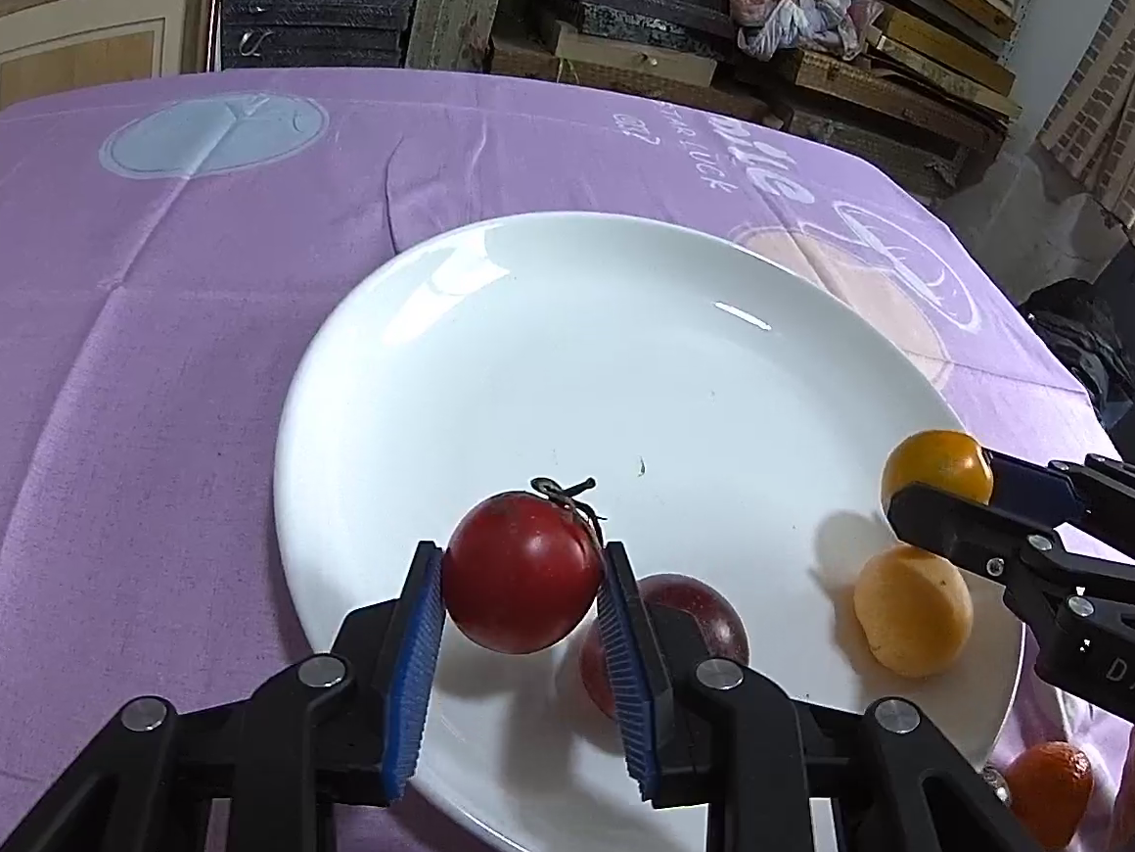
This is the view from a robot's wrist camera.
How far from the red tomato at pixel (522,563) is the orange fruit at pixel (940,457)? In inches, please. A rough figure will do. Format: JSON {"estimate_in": 5}
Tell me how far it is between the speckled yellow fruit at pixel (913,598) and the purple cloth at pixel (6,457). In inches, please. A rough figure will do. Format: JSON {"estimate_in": 12}
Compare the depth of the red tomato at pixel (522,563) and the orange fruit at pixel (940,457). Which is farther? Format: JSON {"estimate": "orange fruit"}
